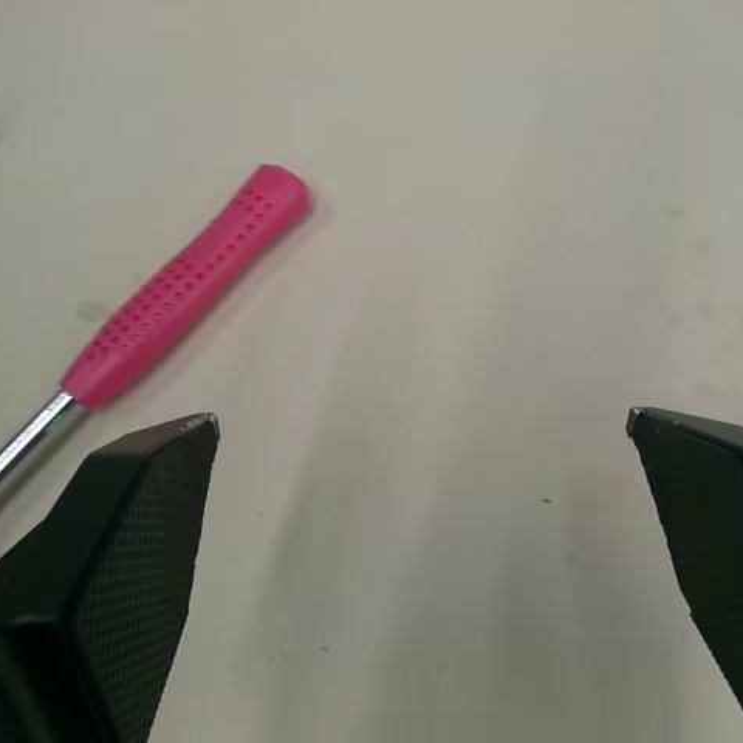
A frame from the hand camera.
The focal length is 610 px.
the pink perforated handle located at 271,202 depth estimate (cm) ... 20.1
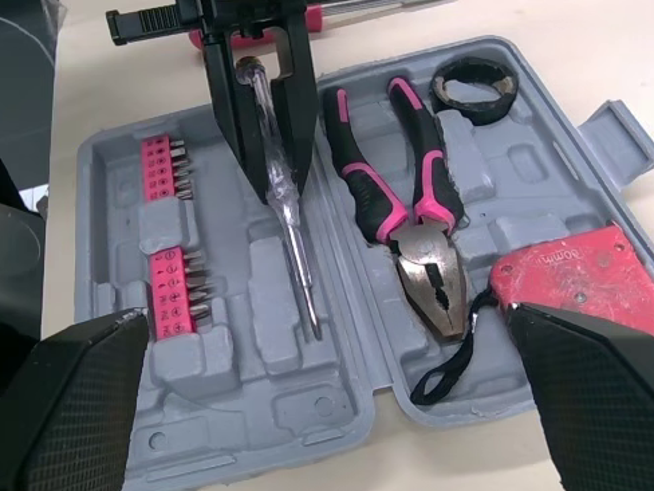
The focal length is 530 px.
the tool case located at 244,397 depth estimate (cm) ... 21.6
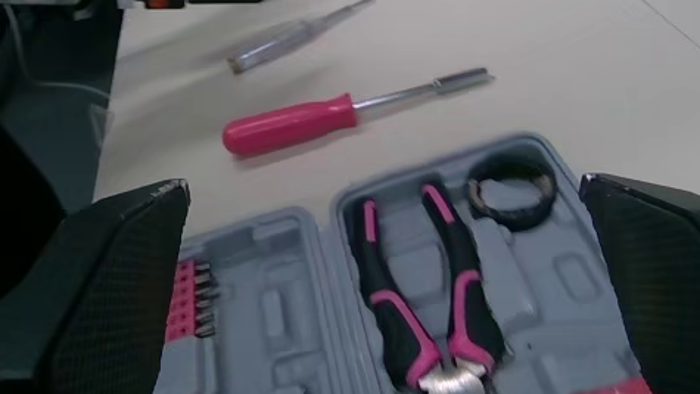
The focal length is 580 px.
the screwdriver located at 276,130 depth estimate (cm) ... 36.4
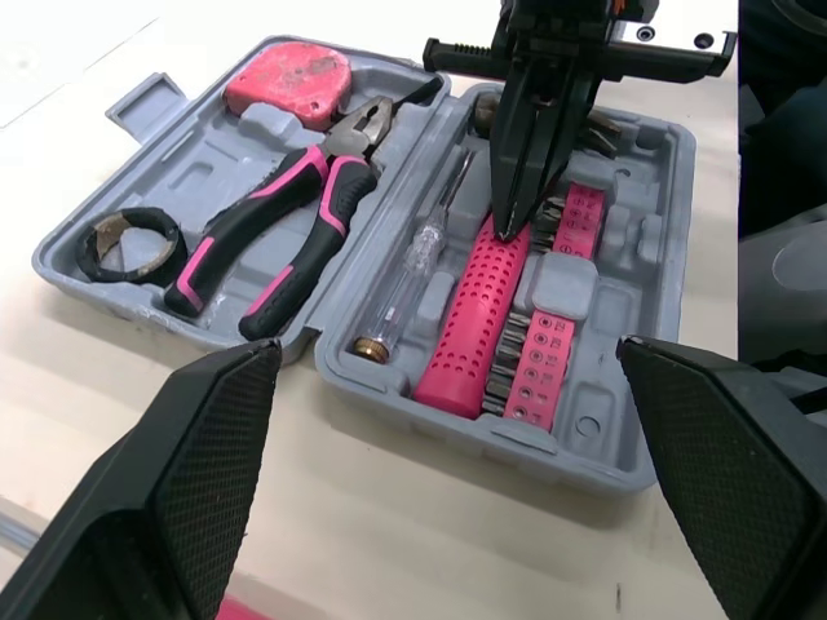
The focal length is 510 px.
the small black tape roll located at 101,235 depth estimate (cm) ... 21.8
